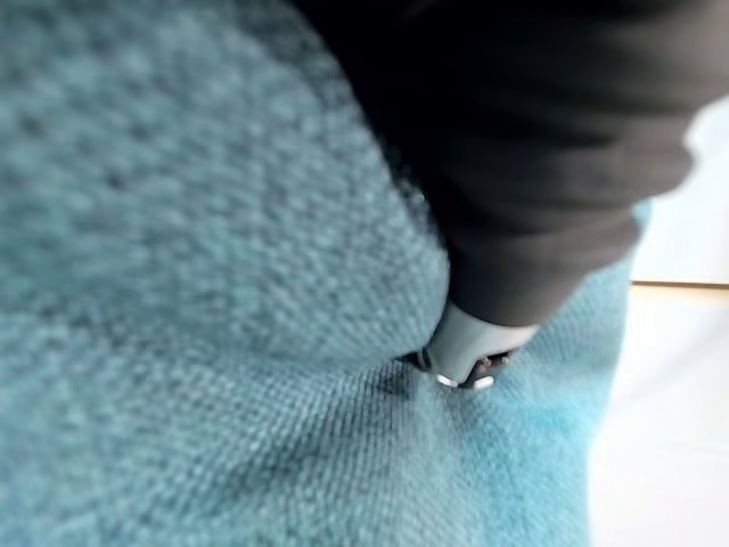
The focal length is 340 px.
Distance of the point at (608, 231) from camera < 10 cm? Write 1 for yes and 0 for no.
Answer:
1
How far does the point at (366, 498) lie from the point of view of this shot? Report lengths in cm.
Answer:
7.6 cm
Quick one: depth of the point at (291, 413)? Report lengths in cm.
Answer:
7.2 cm
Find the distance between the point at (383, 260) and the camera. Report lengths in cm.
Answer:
6.7 cm
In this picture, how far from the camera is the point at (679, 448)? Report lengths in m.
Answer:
0.816 m
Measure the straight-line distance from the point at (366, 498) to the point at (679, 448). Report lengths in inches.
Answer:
43.0 in
